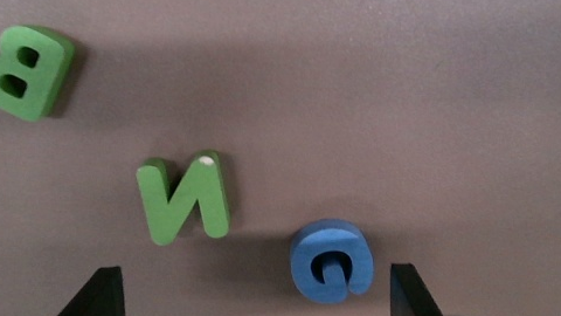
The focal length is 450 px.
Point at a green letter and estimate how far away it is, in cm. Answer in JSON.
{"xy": [20, 80], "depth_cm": 16.2}
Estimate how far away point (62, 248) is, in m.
0.177
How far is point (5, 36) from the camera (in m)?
0.152
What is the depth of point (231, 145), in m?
0.169
